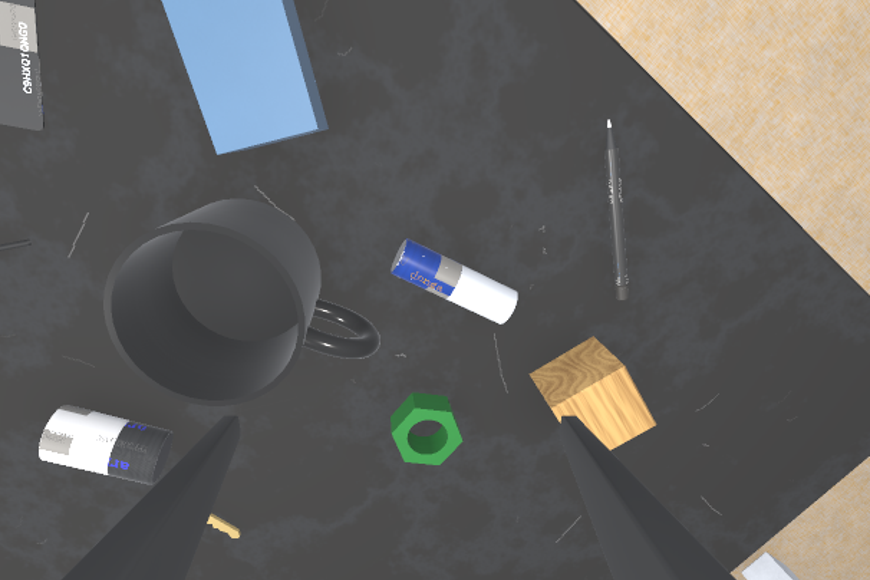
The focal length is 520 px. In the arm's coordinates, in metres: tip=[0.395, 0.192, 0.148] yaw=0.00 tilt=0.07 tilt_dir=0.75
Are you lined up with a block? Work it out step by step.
Block: at (247, 69)
Going straight down, the gripper lands at: (386, 276)
Gap right in the image ≈ -0.055 m
Gap up in the image ≈ 0.099 m
Image right, in the arm's axes = (cos(yaw), sin(yaw)) = (cos(0.00), sin(0.00)) = (1.000, 0.000)
Image up, in the arm's axes = (-sin(yaw), cos(yaw)) = (0.000, 1.000)
Move = gap right × image right + gap up × image up = -0.055 × (1.000, 0.000) + 0.099 × (0.000, 1.000) = (-0.055, 0.099) m
New position = tip + move = (0.395, 0.192) + (-0.055, 0.099) = (0.340, 0.291) m
Length of the move = √((-0.055)² + 0.099²) = 0.113 m
Lined up (within 0.02 m)? 0.113 ≥ 0.02, so no
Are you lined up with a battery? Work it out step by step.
Battery: at (454, 282)
Going straight down, the gripper lands at: (386, 276)
Gap right in the image ≈ 0.036 m
Gap up in the image ≈ 0.002 m
Image right, in the arm's axes = (cos(yaw), sin(yaw)) = (cos(0.00), sin(0.00)) = (1.000, 0.000)
Image up, in the arm's axes = (-sin(yaw), cos(yaw)) = (0.000, 1.000)
Move = gap right × image right + gap up × image up = 0.036 × (1.000, 0.000) + 0.002 × (0.000, 1.000) = (0.036, 0.002) m
New position = tip + move = (0.395, 0.192) + (0.036, 0.002) = (0.431, 0.194) m
Length of the move = √(0.036² + 0.002²) = 0.036 m
Lined up (within 0.02 m)? 0.036 ≥ 0.02, so no
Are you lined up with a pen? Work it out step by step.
Pen: at (616, 214)
Going straight down, the gripper lands at: (386, 276)
Gap right in the image ≈ 0.127 m
Gap up in the image ≈ 0.036 m
Image right, in the arm's axes = (cos(yaw), sin(yaw)) = (cos(0.00), sin(0.00)) = (1.000, 0.000)
Image up, in the arm's axes = (-sin(yaw), cos(yaw)) = (0.000, 1.000)
Move = gap right × image right + gap up × image up = 0.127 × (1.000, 0.000) + 0.036 × (0.000, 1.000) = (0.127, 0.036) m
New position = tip + move = (0.395, 0.192) + (0.127, 0.036) = (0.522, 0.228) m
Length of the move = √(0.127² + 0.036²) = 0.132 m
Lined up (within 0.02 m)? 0.132 ≥ 0.02, so no
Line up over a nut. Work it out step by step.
Nut: at (429, 444)
Going straight down, the gripper lands at: (386, 276)
Gap right in the image ≈ 0.027 m
Gap up in the image ≈ -0.108 m
Image right, in the arm's axes = (cos(yaw), sin(yaw)) = (cos(0.00), sin(0.00)) = (1.000, 0.000)
Image up, in the arm's axes = (-sin(yaw), cos(yaw)) = (0.000, 1.000)
Move = gap right × image right + gap up × image up = 0.027 × (1.000, 0.000) + (-0.108) × (0.000, 1.000) = (0.027, -0.108) m
New position = tip + move = (0.395, 0.192) + (0.027, -0.108) = (0.422, 0.084) m
Length of the move = √(0.027² + (-0.108)²) = 0.111 m
Lined up to begin with (within 0.02 m)? 0.111 ≥ 0.02, so no
